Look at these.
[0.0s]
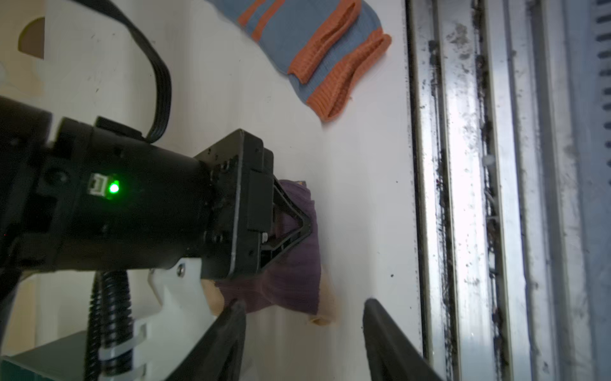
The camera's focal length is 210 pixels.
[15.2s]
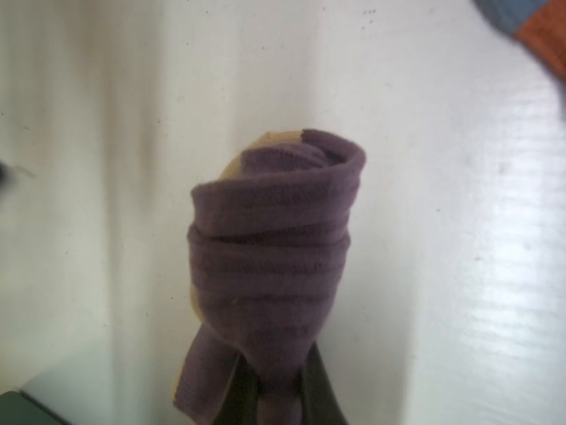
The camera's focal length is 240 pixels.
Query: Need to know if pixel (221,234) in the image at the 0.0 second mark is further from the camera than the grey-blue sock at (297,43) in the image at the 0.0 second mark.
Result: No
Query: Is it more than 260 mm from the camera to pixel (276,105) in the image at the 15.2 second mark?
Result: No
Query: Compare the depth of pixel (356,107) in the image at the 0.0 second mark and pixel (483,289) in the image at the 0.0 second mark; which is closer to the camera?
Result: Of pixel (356,107) in the image at the 0.0 second mark and pixel (483,289) in the image at the 0.0 second mark, the one in front from the camera's view is pixel (483,289) in the image at the 0.0 second mark.
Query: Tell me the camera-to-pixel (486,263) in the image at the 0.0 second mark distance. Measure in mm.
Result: Pixel (486,263) in the image at the 0.0 second mark is at a depth of 153 mm.
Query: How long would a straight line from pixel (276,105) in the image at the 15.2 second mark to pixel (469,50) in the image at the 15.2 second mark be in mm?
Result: The actual distance between pixel (276,105) in the image at the 15.2 second mark and pixel (469,50) in the image at the 15.2 second mark is close to 73 mm.
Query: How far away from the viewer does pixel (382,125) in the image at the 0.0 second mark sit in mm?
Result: Pixel (382,125) in the image at the 0.0 second mark sits 186 mm from the camera.
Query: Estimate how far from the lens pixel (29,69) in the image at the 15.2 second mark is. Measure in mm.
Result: The distance from the camera to pixel (29,69) in the image at the 15.2 second mark is 201 mm.
